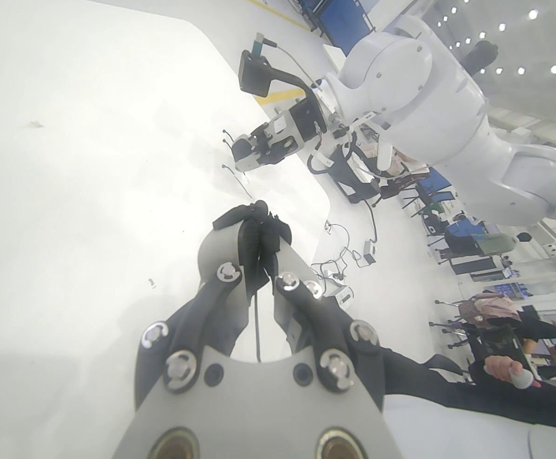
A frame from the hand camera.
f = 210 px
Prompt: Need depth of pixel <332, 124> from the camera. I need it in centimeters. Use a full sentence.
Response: Looking through the camera, pixel <332, 124> is about 30.3 cm away.

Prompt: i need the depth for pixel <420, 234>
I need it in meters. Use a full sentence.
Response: Pixel <420, 234> sits 4.363 m from the camera.

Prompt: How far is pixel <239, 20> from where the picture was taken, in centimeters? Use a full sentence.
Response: In this image, the depth of pixel <239, 20> is roughly 242.6 cm.

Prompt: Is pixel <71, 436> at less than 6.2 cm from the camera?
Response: No.

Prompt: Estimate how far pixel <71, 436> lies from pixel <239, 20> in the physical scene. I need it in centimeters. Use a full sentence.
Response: The 3D distance between pixel <239, 20> and pixel <71, 436> comes to 352.6 cm.

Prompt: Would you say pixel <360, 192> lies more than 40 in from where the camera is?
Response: Yes.

